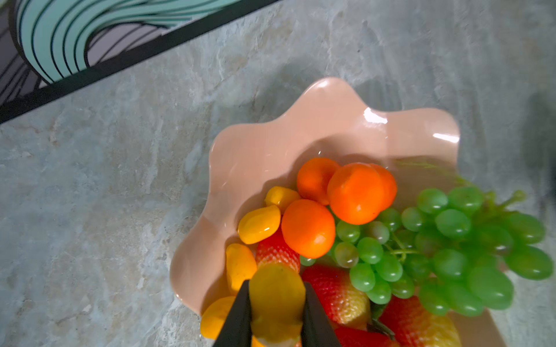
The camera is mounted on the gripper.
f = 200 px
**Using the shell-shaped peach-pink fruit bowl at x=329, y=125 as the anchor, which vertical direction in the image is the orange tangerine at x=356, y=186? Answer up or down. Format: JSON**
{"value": "down"}

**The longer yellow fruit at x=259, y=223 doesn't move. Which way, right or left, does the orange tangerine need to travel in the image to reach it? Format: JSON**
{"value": "left"}

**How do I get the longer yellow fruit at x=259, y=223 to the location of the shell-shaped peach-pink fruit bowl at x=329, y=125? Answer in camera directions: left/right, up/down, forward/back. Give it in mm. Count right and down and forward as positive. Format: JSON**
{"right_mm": 62, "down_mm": -80, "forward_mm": 15}

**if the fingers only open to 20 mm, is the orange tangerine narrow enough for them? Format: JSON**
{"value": false}

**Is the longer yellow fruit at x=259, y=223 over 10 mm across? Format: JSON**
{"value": true}

